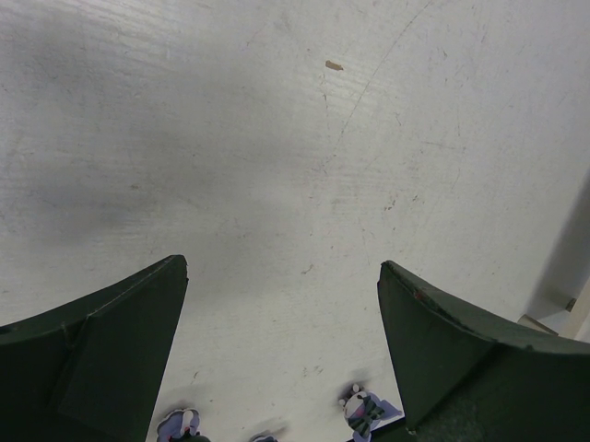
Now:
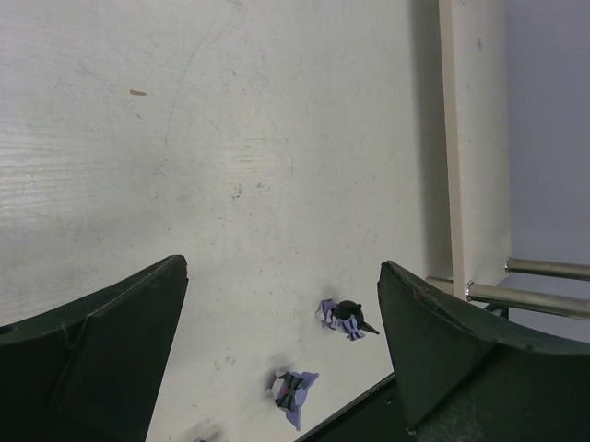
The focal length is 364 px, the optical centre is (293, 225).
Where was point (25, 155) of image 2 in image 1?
[192, 128]
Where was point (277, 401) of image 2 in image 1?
[350, 420]
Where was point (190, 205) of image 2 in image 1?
[340, 211]
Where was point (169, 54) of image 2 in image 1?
[384, 18]
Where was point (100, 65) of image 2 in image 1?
[305, 22]
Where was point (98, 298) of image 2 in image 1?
on the gripper
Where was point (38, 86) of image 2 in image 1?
[229, 40]
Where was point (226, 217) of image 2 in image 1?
[369, 229]
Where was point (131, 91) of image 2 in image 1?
[327, 62]
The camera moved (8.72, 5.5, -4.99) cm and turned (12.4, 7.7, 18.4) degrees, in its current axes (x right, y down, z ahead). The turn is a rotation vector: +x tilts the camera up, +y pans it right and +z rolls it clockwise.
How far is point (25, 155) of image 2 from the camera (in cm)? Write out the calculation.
Same point in image 1: (192, 128)
Lens distortion: small
Without the rotation = (192, 128) rotated by (-12.4, -7.7, -18.4) degrees = (127, 250)
Shift in x = 127 − 25 = 102 px
Pixels from centre = 127 − 293 = -166 px
Depth = (focal length × move right − pixels from centre × move ahead) / shift = (364 × 8.72 − (-166) × (-4.99)) / 102 = (3174.08 − 828.34) / 102 = 2345.74 / 102 = 23.0 cm
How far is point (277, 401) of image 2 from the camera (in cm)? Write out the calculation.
Same point in image 1: (350, 420)
Lens distortion: small
Without the rotation = (350, 420) rotated by (-12.4, -7.7, -18.4) degrees = (385, 503)
Shift in x = 385 − 277 = 108 px
Pixels from centre = 385 − 293 = 92 px
Depth = (focal length × move right − pixels from centre × move ahead) / shift = (364 × 8.72 − 92 × (-4.99)) / 108 = (3174.08 − (-459.08)) / 108 = 3633.16 / 108 = 33.6 cm
